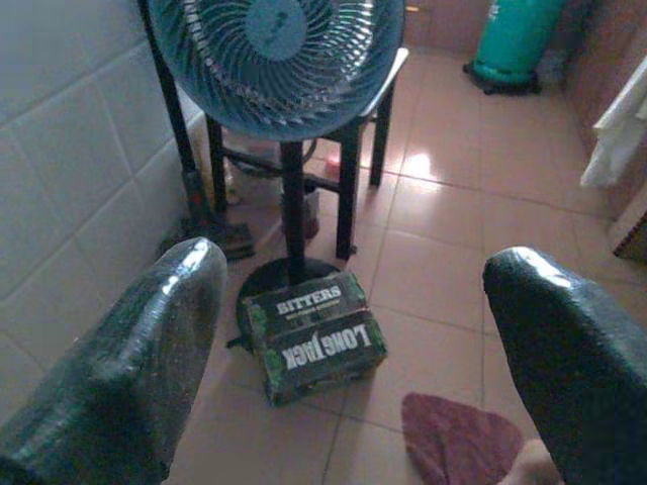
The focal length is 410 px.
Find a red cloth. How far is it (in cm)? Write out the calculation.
Location: (461, 439)
Endpoints: (402, 433), (513, 460)
Span in pixels = sqrt((513 - 402)**2 + (460 - 433)**2) = 114 px
True span ~ 19.0 cm
Depth = focal length * true span / span in pixels = 410 * 19.0 / 114 = 68.3 cm
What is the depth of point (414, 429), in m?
0.73
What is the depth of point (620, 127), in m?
1.05
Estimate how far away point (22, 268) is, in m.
0.63
